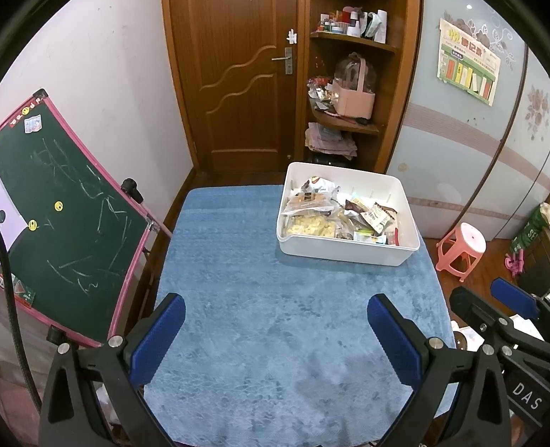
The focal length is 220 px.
### Need to know if the spot at (248, 415) is further from the camera than the spot at (190, 186).
A. Yes
B. No
B

### dist the spot at (220, 178) to the spot at (267, 108)?
A. 26.7 inches
B. 14.4 inches
A

### Is the spot at (136, 145) nearer to the camera than the spot at (267, 108), or the other way round?
A. the spot at (136, 145)
B. the spot at (267, 108)
A

### Check if the spot at (210, 61) is closer to camera than the spot at (367, 345).
A. No
B. Yes
A

### Along the viewing direction, how far away is the spot at (220, 178)?
A. 67.1 inches
B. 47.6 inches
A

### Find the real distance, not the image one, between the spot at (190, 186) and the spot at (210, 61).
A. 81.8 inches
B. 38.4 inches
B

